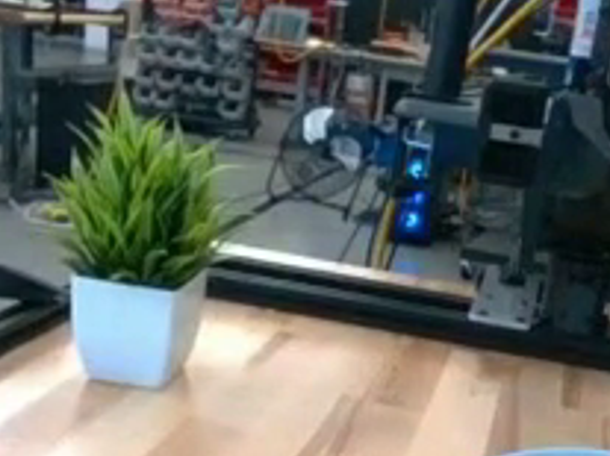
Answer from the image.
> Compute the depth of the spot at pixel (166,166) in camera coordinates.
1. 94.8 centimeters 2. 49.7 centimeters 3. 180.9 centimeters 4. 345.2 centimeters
2.
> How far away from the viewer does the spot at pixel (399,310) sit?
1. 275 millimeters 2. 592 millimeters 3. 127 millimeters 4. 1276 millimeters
2.
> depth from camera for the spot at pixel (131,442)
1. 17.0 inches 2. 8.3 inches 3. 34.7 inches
1.
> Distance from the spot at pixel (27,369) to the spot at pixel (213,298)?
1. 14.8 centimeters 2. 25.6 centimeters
1.
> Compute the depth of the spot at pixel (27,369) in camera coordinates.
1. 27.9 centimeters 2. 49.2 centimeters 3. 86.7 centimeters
2.
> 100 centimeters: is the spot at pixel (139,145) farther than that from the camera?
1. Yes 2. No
2.
